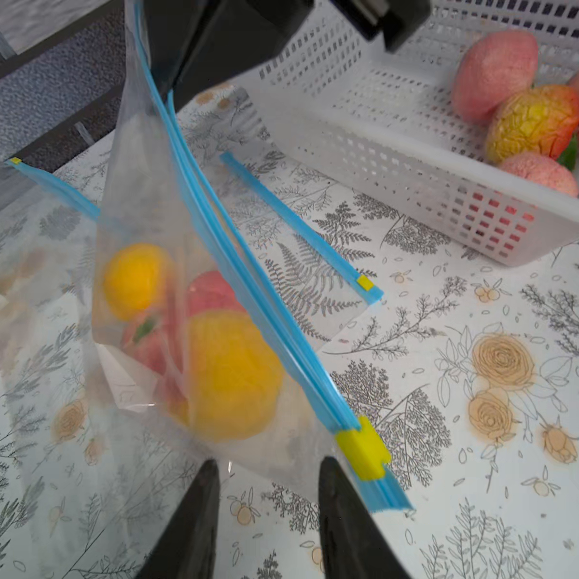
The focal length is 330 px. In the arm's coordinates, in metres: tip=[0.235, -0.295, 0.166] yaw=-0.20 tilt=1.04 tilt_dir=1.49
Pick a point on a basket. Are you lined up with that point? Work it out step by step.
Basket: at (373, 130)
Going straight down, the gripper lands at: (307, 491)
Offset right in the image ≈ 0.069 m
Offset up in the image ≈ 0.203 m
Image right, in the arm's axes = (cos(yaw), sin(yaw)) = (cos(-0.20), sin(-0.20)) = (0.980, -0.199)
Image up, in the arm's axes = (-sin(yaw), cos(yaw)) = (0.199, 0.980)
Move = offset right * image right + offset up * image up = 0.069 * (0.980, -0.199) + 0.203 * (0.199, 0.980) = (0.108, 0.185) m
Target = tip + move = (0.235, -0.295) + (0.108, 0.185) = (0.343, -0.110) m
Distance to move = sqrt(0.108^2 + 0.185^2) = 0.214 m
Lined up (within 0.02 m)? 0.214 >= 0.02, so no
